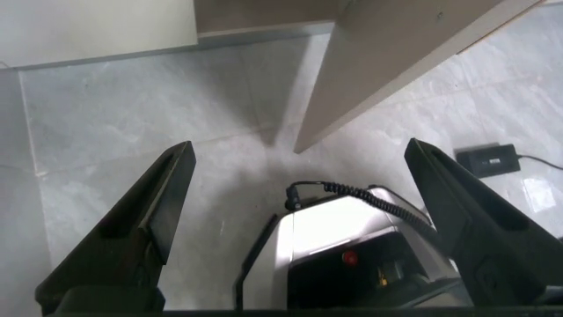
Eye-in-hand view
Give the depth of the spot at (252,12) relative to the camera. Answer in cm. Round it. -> ~68 centimetres
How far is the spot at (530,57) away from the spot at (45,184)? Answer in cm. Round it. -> ~159 centimetres
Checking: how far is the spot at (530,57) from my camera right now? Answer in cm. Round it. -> ~106 centimetres
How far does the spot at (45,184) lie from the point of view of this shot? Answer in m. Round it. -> ~0.66 metres
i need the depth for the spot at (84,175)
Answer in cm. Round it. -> ~68 centimetres
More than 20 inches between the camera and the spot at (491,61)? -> yes
